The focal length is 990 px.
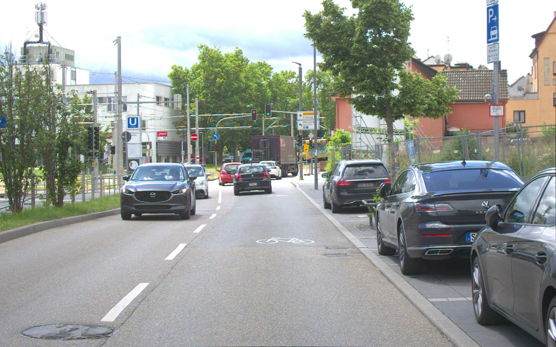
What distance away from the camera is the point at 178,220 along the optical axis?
82.6ft

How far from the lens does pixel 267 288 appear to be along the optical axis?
11969 millimetres

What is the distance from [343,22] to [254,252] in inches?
237

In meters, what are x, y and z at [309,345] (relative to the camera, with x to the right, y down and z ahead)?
(0.28, 1.46, 8.28)

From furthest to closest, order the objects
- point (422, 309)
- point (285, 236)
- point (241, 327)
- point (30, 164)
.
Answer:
point (30, 164)
point (285, 236)
point (422, 309)
point (241, 327)

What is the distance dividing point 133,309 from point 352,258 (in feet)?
19.6

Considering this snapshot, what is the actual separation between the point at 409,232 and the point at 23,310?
5.13 metres

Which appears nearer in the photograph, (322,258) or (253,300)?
(253,300)

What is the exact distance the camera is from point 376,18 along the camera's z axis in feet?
65.7

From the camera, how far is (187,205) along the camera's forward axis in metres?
25.9

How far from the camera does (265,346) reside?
8.26 meters

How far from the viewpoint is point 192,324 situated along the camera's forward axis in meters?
9.29

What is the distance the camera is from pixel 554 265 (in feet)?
20.9

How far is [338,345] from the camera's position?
8273 mm

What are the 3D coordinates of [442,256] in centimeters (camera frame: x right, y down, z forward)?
(196, 102, 1175)

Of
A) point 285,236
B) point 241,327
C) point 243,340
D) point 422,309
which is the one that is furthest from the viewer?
point 285,236

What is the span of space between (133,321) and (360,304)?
8.55 feet

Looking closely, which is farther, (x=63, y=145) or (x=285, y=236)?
(x=63, y=145)

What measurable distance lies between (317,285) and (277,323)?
2.89 meters

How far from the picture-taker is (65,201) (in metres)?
27.0

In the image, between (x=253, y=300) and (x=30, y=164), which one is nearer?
(x=253, y=300)

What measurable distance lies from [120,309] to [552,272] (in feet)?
16.7

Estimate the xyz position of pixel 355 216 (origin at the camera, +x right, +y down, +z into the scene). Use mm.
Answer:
(2034, 1185, 25552)
